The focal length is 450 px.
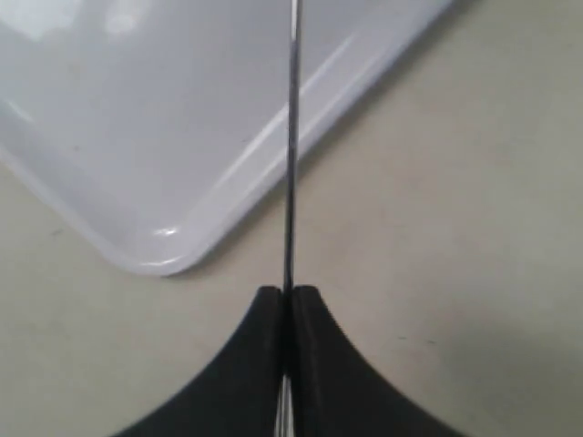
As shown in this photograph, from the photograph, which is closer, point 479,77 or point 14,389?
point 479,77

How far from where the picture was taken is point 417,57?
171 mm

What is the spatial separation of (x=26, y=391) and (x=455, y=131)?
0.241 m

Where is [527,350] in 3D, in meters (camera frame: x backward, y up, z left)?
(-0.191, -0.064, -0.100)

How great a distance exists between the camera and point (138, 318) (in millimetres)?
213

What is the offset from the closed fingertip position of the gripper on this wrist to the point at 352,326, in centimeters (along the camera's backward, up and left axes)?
(-7.9, -2.4, -2.8)

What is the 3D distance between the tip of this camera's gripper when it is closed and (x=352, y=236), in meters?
0.077

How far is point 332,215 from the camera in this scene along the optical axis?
0.190 metres

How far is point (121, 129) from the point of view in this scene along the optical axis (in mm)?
194

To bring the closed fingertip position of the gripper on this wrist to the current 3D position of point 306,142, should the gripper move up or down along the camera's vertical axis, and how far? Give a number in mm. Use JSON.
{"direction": "up", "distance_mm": 55}

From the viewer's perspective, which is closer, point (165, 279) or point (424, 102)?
point (424, 102)

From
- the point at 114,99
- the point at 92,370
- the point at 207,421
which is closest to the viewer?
the point at 207,421

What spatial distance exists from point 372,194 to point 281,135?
4.4cm

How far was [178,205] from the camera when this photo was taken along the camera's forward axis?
19.7 cm

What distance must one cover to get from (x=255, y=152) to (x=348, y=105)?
43 mm

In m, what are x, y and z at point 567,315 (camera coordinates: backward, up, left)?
(-0.185, -0.047, -0.113)

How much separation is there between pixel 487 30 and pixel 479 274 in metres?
0.095

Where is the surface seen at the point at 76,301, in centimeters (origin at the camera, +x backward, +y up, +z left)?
(-21.6, -4.9, 10.2)

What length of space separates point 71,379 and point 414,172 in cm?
19.3

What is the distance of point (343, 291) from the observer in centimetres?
19.6

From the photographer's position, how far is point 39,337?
0.730 ft

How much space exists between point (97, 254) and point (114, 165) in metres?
0.044

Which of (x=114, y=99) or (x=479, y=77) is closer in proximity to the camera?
(x=479, y=77)

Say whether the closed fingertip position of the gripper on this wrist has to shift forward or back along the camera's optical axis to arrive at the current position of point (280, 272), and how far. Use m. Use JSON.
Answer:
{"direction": "forward", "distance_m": 0.078}

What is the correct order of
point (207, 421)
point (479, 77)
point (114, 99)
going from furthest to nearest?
point (114, 99)
point (479, 77)
point (207, 421)

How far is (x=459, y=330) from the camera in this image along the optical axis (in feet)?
0.633

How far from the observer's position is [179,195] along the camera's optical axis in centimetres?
19.6
